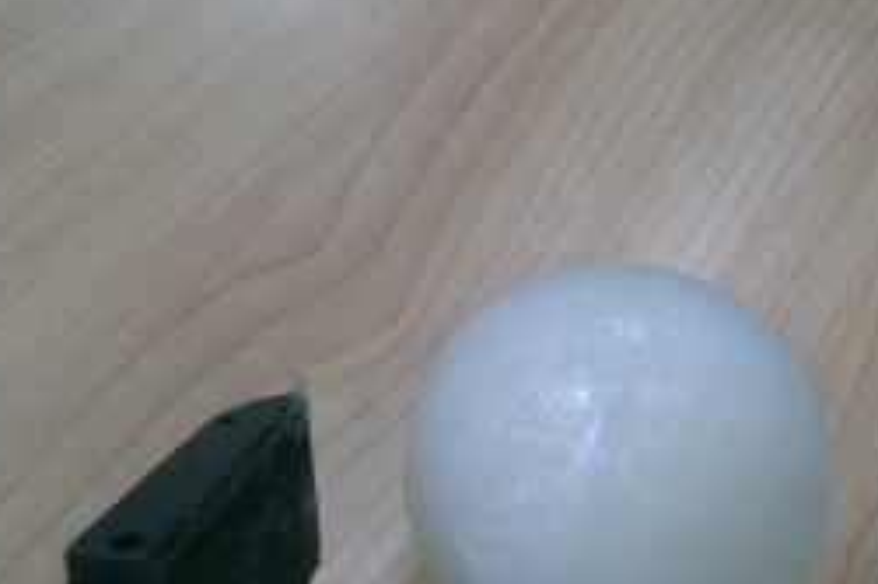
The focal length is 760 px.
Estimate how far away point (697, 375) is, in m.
0.110
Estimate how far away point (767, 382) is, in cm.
11.1
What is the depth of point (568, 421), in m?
0.108
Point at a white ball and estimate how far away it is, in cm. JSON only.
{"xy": [617, 480], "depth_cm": 10.5}
